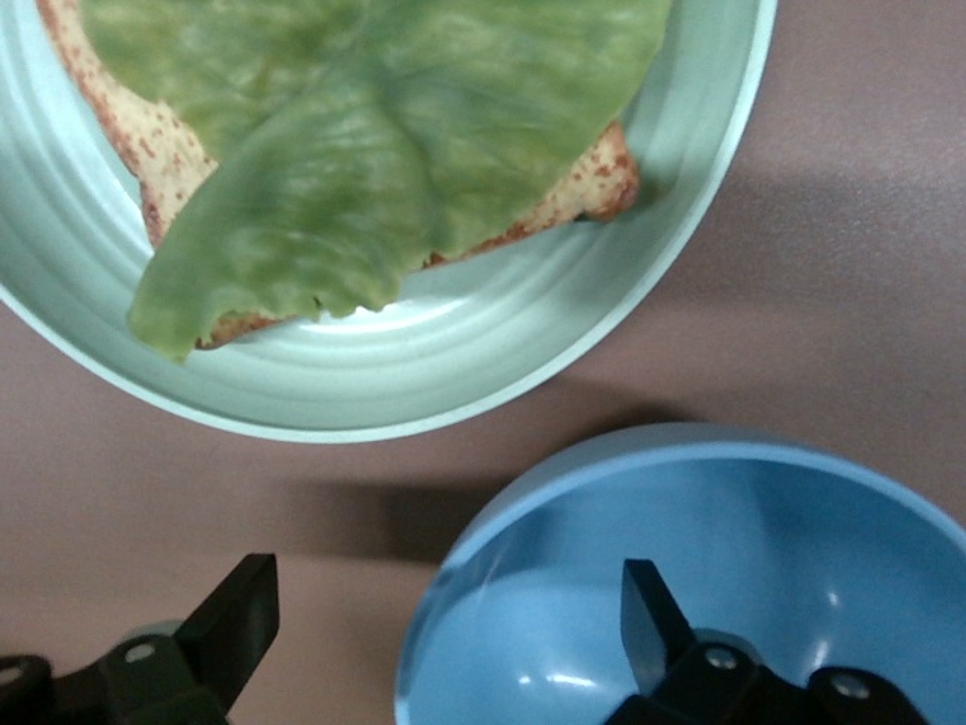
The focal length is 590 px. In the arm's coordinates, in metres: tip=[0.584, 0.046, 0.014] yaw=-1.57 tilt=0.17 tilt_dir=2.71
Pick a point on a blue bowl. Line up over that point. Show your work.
Blue bowl: pixel (787, 547)
Where the gripper would land: (451, 590)
Gap right in the image ≈ 0.096 m
Gap up in the image ≈ 0.008 m
Image right, in the arm's axes = (cos(yaw), sin(yaw)) = (cos(-1.57), sin(-1.57)) = (0.001, -1.000)
Image up, in the arm's axes = (-sin(yaw), cos(yaw)) = (1.000, 0.001)
Move = gap right · image right + gap up · image up = 0.096 · (0.001, -1.000) + 0.008 · (1.000, 0.001) = (0.008, -0.096) m
Target = tip + move = (0.584, 0.046) + (0.008, -0.096) = (0.592, -0.050) m
Distance to move = √(0.008² + (-0.096)²) = 0.096 m
Already lined up (within 0.02 m)? 0.096 ≥ 0.02, so no
